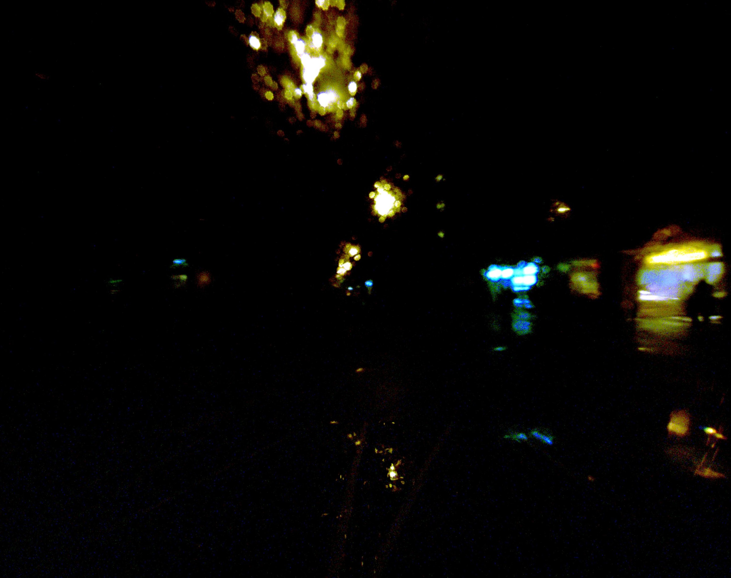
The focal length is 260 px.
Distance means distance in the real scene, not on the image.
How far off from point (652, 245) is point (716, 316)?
9.36ft

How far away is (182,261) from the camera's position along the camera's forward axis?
15403 millimetres

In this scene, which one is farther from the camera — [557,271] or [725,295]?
[557,271]

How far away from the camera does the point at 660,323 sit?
10.4 metres

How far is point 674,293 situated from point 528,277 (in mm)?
6241

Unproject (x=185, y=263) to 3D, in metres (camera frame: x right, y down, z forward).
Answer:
(-11.00, -1.73, 15.59)

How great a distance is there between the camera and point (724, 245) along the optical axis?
8.31 metres

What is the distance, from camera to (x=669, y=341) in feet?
25.5

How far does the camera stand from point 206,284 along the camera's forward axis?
16.0 metres

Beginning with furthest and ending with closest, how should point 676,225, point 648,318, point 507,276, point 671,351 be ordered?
point 507,276
point 648,318
point 676,225
point 671,351

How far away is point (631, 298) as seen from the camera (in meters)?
11.2

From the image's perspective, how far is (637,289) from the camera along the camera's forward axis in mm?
11272

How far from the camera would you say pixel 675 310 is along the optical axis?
37.7 ft

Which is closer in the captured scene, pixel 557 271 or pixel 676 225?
pixel 676 225

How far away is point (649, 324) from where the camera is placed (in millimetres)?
10502

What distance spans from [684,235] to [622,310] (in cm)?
347

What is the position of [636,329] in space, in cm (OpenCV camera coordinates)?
(1012, 141, 965)

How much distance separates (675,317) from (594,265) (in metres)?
3.39

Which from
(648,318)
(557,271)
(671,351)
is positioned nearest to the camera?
(671,351)

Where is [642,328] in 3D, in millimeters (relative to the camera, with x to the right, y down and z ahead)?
(10449, 1389, 9755)

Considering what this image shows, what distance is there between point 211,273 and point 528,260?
20.4 metres

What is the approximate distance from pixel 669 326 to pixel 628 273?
8.68ft
